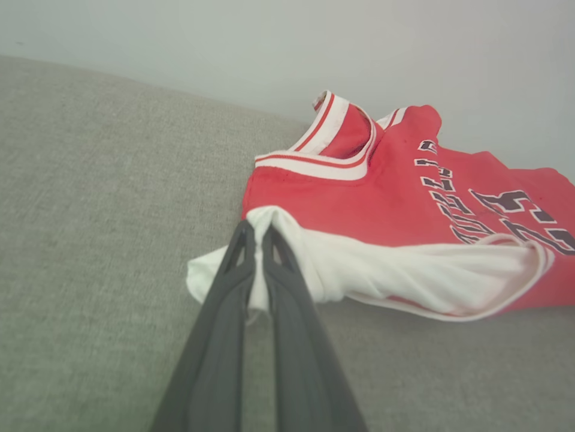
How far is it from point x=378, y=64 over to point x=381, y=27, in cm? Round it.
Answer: around 5 centimeters
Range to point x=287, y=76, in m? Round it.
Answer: around 0.44 meters
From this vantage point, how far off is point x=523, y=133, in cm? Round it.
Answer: around 53 centimeters
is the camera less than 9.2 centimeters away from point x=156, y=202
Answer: no
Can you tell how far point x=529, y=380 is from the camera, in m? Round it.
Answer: around 0.17 meters
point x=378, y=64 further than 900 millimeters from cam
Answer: no
